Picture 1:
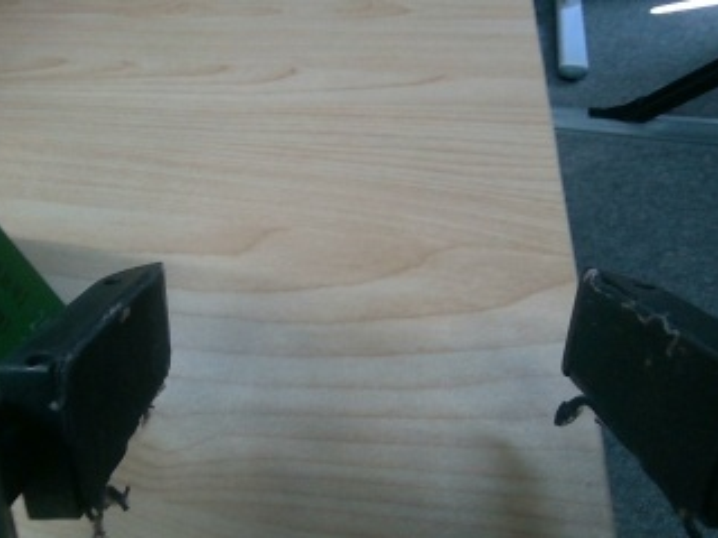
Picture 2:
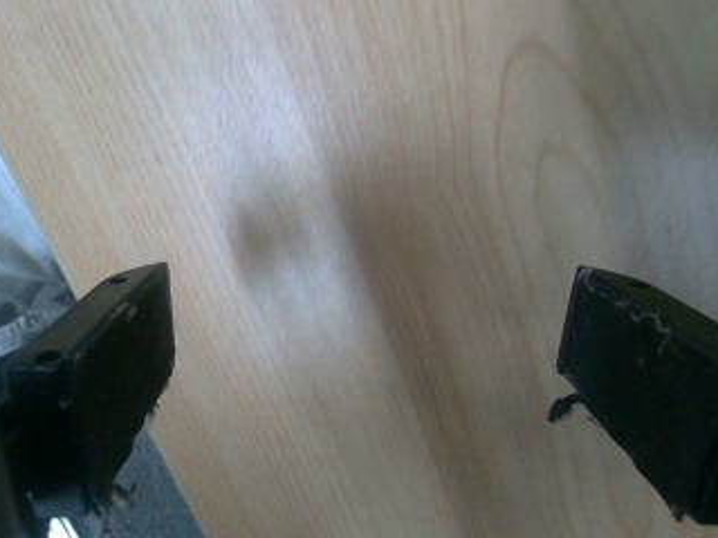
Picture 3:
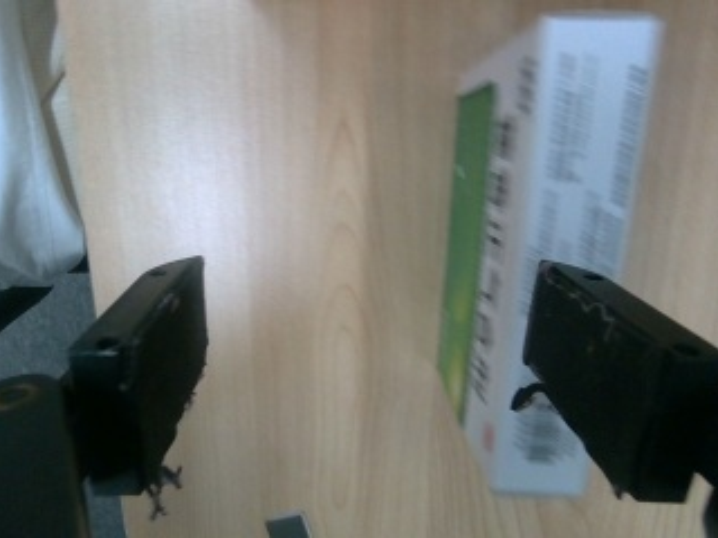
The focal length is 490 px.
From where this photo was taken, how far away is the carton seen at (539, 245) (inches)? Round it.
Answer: I'd estimate 6 in.
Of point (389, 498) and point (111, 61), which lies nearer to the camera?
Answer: Point (111, 61) is closest.
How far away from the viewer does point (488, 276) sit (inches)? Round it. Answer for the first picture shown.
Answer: Around 6 in.
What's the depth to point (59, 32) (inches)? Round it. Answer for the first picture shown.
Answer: Roughly 10 in.
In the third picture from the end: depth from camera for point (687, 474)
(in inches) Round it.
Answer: Estimated at 3 in.
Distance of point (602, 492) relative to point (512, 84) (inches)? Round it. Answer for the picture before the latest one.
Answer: It's about 4 in.
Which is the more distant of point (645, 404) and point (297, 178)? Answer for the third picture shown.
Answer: Point (297, 178), I'd say.
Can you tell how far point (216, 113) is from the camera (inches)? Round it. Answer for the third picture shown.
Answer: 9 in, roughly.
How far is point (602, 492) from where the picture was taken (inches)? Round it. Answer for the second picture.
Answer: 5 in.
